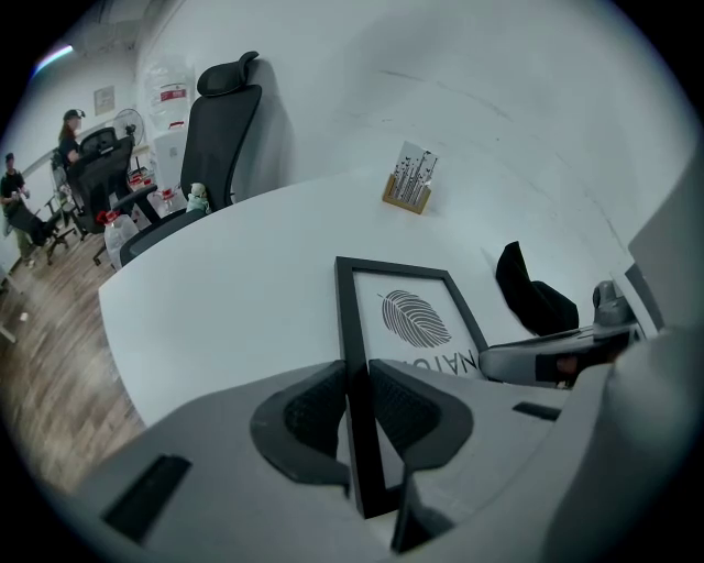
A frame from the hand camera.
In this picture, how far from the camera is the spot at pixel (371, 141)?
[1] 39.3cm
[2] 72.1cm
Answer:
1
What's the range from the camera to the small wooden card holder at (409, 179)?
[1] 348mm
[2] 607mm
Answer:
1
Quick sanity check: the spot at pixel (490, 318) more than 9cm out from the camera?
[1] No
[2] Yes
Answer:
2
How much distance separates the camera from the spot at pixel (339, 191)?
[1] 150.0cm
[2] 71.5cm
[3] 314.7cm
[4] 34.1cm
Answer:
4
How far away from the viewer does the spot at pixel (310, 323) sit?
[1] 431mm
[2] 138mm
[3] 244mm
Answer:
2
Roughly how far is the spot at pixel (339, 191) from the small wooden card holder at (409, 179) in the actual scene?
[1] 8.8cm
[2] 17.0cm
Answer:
2
